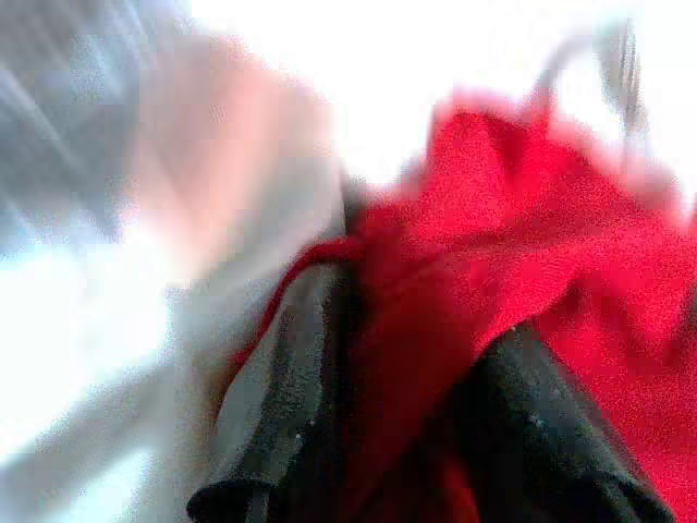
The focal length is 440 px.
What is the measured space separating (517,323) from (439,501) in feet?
0.10

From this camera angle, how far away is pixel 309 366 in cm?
6.2

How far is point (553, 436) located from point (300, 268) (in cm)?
5.3

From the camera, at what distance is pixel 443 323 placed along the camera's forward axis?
64 mm

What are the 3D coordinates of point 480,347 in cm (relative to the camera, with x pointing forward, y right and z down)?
(6.2, 1.8, 1.3)

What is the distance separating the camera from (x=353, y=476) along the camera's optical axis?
6.6cm

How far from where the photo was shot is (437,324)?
6.5 centimetres

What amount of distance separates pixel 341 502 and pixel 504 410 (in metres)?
0.03

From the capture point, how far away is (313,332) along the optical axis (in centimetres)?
6.6

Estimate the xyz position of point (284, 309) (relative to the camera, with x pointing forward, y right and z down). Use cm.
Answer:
(7.0, -1.0, 0.9)

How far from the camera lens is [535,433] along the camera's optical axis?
5.6 centimetres

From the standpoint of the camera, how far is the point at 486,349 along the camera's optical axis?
6.2 cm

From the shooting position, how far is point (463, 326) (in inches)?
2.48

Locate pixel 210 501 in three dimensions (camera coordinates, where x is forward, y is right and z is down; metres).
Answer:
(0.056, -0.018, 0.031)

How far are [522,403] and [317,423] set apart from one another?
2.7cm

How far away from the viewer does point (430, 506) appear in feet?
0.22
